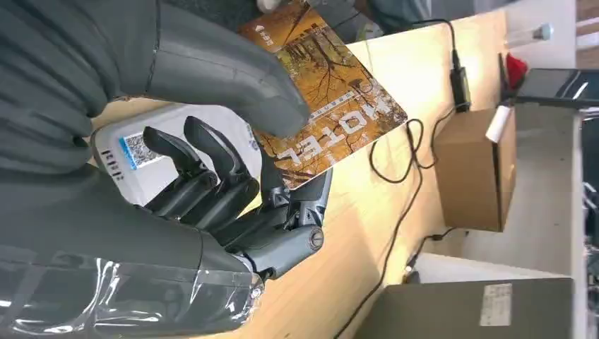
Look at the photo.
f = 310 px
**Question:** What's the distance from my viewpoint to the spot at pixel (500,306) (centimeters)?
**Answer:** 34.3

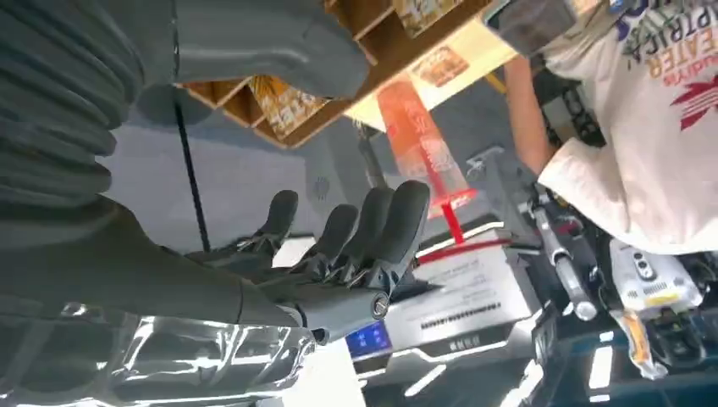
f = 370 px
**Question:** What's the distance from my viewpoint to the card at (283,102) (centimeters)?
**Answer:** 25.5

